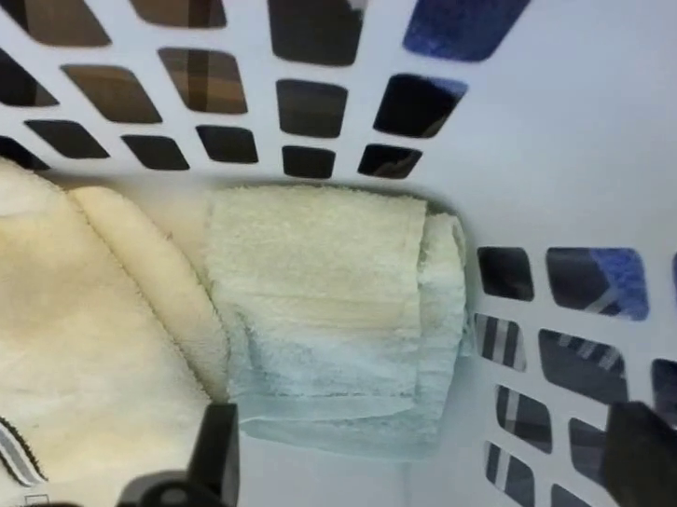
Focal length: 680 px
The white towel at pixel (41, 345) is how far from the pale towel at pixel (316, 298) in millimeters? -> 128
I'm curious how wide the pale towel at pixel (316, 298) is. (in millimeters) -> 120
